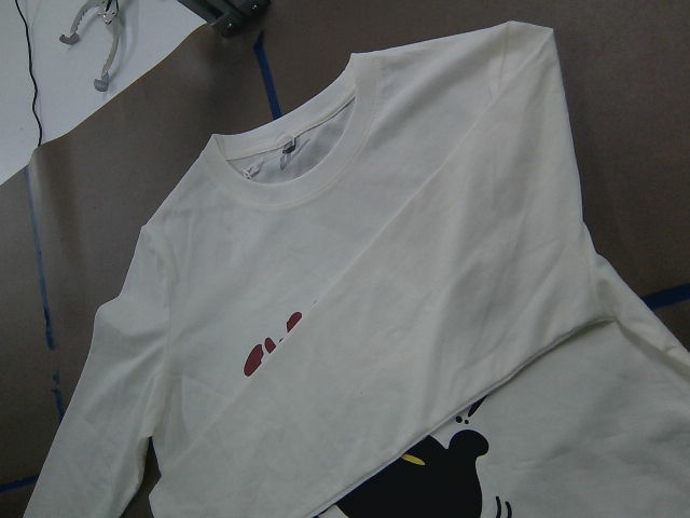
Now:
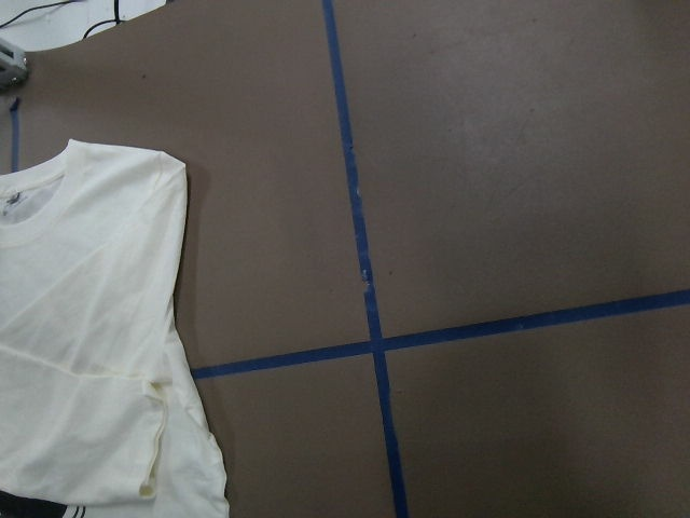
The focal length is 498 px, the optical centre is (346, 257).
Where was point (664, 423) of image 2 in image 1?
out of view
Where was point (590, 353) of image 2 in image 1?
out of view
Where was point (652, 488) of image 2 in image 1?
out of view
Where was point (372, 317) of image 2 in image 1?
out of view
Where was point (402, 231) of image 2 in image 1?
out of view
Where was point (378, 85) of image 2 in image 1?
out of view
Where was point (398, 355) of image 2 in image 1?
out of view
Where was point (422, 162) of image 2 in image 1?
out of view
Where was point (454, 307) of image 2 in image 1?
out of view
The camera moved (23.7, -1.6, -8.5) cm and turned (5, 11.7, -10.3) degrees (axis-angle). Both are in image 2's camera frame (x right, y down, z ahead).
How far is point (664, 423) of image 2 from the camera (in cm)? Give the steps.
Same point in image 1: out of view, so can't triangulate
Depth by eye ≈ 33.5 cm
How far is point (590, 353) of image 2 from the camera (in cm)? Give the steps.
Same point in image 1: out of view, so can't triangulate
Depth by eye ≈ 35.6 cm
